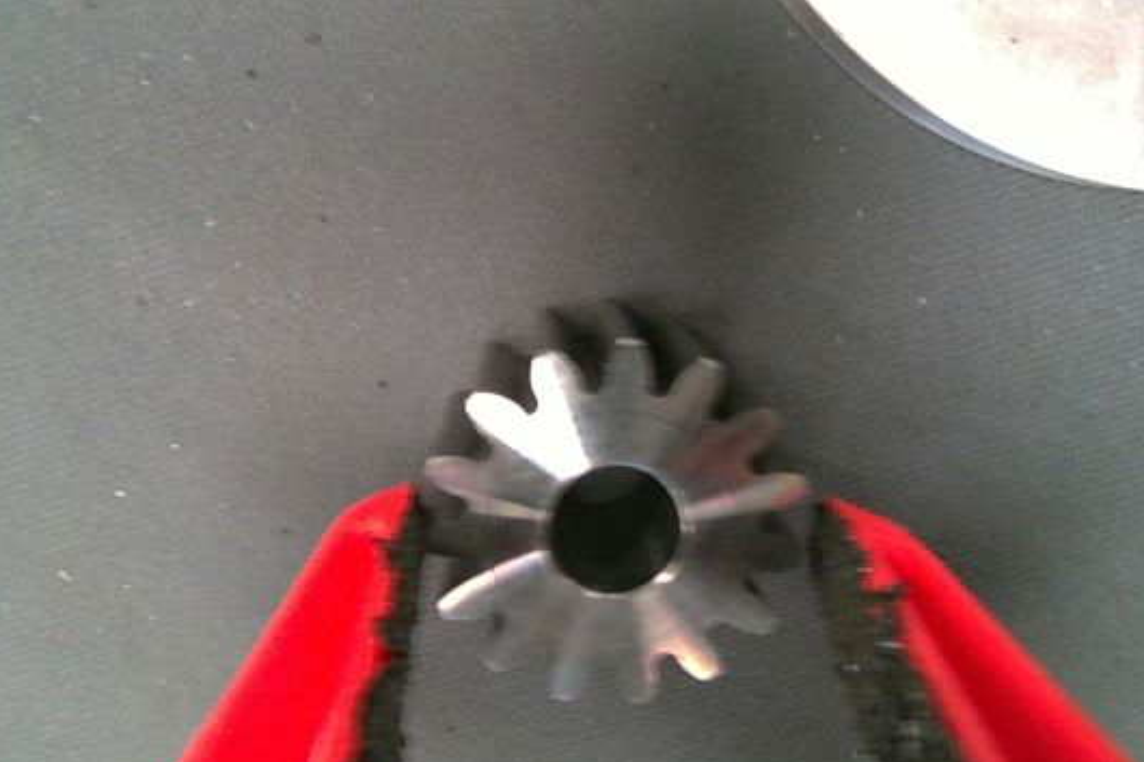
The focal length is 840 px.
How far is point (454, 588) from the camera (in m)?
0.091
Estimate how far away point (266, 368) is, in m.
0.110
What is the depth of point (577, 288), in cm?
10.8
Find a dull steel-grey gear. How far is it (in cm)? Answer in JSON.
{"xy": [618, 504], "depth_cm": 9.3}
